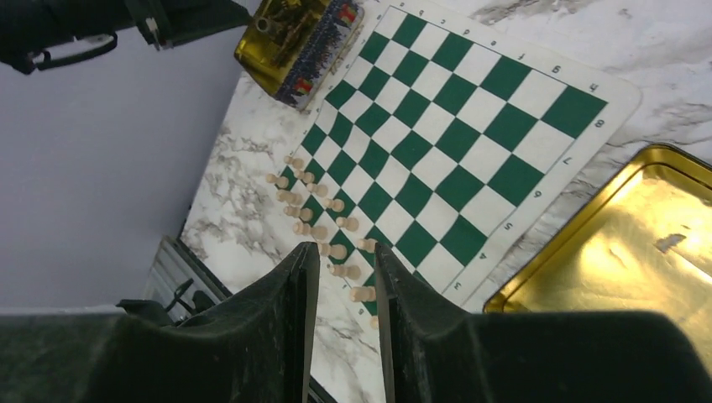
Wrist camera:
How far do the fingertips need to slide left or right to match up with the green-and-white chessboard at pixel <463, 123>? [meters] 0.115 meters right
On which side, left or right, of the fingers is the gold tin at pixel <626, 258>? right
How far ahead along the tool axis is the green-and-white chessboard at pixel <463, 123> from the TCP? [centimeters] about 22.1 centimeters
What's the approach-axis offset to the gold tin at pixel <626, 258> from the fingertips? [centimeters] about 5.9 centimeters
